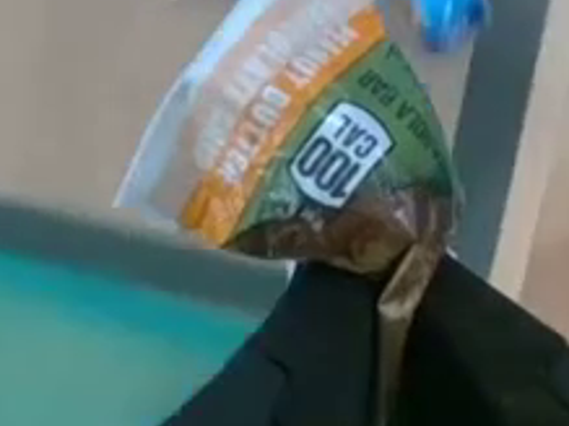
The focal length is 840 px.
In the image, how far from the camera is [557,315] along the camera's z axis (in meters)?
0.358

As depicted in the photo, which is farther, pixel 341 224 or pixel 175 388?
pixel 175 388

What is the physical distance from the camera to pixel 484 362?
7.3cm

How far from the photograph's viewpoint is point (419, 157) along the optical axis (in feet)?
0.297

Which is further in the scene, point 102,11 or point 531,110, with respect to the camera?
point 102,11

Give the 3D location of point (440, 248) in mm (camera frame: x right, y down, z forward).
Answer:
(17, 4, 93)

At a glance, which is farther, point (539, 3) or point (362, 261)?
point (539, 3)

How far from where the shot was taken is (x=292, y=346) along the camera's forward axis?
73mm

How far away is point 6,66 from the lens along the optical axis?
1.292ft

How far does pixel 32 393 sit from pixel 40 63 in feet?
0.485

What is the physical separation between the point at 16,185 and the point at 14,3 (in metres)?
0.086

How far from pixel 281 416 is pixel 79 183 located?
34.8 centimetres

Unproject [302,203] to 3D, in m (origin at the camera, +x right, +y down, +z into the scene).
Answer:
(0.002, -0.001, 0.089)

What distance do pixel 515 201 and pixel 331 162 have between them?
28.0 cm

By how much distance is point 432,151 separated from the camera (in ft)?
0.301

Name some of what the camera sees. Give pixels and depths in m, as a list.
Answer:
- orange-and-silver granola bar (287, 136): 0.088 m

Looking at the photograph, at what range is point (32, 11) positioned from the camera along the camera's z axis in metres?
0.386

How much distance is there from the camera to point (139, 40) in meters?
0.376
